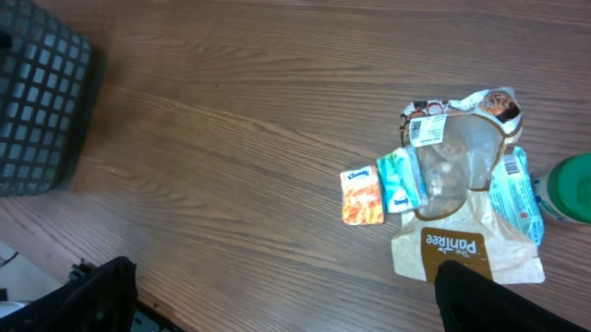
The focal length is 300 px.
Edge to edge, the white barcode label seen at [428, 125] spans 4.3 cm.
